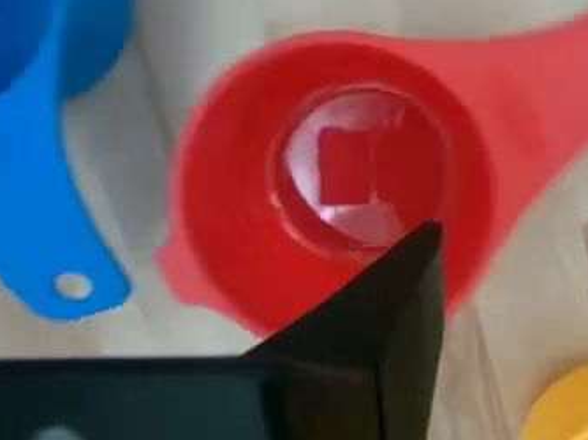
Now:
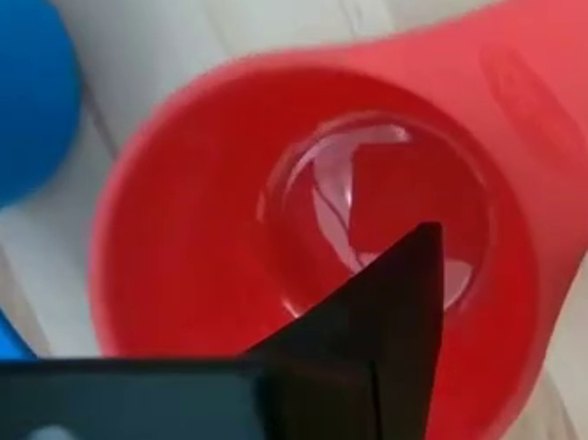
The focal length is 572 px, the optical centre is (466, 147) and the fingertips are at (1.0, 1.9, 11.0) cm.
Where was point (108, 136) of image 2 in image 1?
[144, 58]
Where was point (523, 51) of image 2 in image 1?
[519, 76]
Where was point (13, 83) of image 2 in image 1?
[97, 9]
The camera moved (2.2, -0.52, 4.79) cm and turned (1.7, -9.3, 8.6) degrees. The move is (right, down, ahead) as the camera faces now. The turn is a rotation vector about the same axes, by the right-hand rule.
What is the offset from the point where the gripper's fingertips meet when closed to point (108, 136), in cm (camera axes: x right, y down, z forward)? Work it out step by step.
In image 1: (144, 58)
Lens distortion: small
Without the rotation = (144, 58) rotated by (-1.7, 9.3, -8.6) degrees = (250, 120)
Disparity in x = 250 - 108 = 142 px
Pixels from centre = 250 - 466 = -216 px
Depth = (focal length × move right - pixels from centre × move ahead) / disparity = (572 × 2.2 - (-216) × 4.79) / 142 = (1258.4 - (-1034.64)) / 142 = 2293.04 / 142 = 16.1 cm
Right of the camera = (x - centre x) × depth / focal length = (108 - 466) × 16.1 / 572 = -10.1 cm
Down from the camera = (y - centre y) × depth / focal length = (136 - 147) × 16.1 / 572 = -0.3 cm
From the fingertips = (right, down, depth) - fingertips = (-10.1, -0.3, 16.1) - (1.0, 1.9, 11.0) = (-11.1, -2.2, 5.1) cm
Between the fingers? no
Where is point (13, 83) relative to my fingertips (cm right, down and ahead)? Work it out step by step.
In image 1: (97, 9)
Lens distortion: small
Without the rotation = (97, 9) rotated by (-1.7, 9.3, -8.6) degrees = (205, 83)
Disparity in x = 205 - 13 = 192 px
Pixels from centre = 205 - 466 = -261 px
Depth = (focal length × move right - pixels from centre × move ahead) / disparity = (572 × 2.2 - (-261) × 4.79) / 192 = (1258.4 - (-1250.19)) / 192 = 2508.59 / 192 = 13.1 cm
Right of the camera = (x - centre x) × depth / focal length = (13 - 466) × 13.1 / 572 = -10.4 cm
Down from the camera = (y - centre y) × depth / focal length = (83 - 147) × 13.1 / 572 = -1.5 cm
From the fingertips = (right, down, depth) - fingertips = (-10.4, -1.5, 13.1) - (1.0, 1.9, 11.0) = (-11.4, -3.4, 2.1) cm
Between the fingers? no
